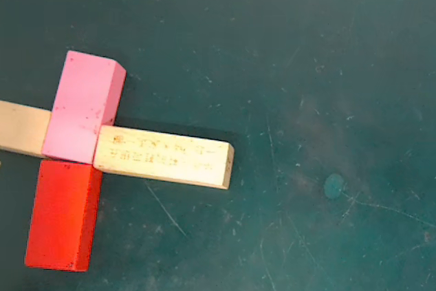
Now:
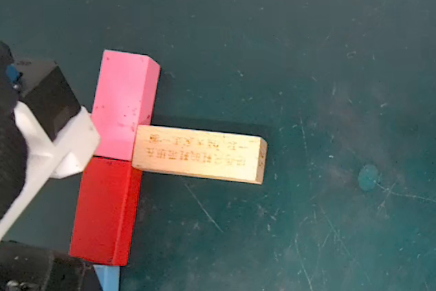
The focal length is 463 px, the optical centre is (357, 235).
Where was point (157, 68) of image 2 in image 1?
[123, 71]
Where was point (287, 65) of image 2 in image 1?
[256, 75]
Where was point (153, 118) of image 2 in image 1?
[116, 120]
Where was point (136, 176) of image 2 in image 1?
[97, 177]
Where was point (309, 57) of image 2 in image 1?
[277, 68]
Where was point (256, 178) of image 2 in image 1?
[222, 183]
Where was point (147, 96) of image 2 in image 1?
[111, 99]
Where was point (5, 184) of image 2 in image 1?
moved
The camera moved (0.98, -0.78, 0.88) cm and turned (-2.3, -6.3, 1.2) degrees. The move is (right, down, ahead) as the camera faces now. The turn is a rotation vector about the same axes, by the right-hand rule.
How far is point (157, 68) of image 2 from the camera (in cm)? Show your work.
In image 1: (123, 71)
Lens distortion: small, but non-square pixels can throw off triangulation
Depth by eye ≈ 29.5 cm
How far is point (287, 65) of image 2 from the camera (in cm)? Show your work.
In image 1: (256, 75)
Lens distortion: small, but non-square pixels can throw off triangulation
Depth by eye ≈ 29.5 cm
